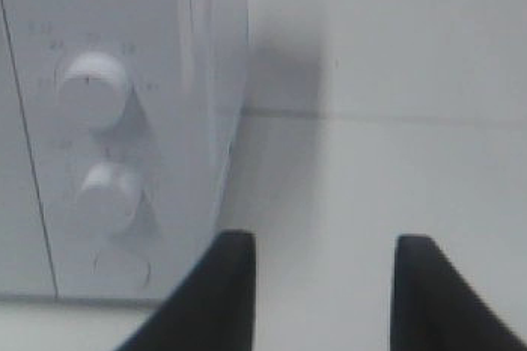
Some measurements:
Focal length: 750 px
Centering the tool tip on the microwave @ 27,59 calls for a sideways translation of 13.5 cm to the left.
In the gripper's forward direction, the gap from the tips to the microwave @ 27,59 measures 23.5 cm.
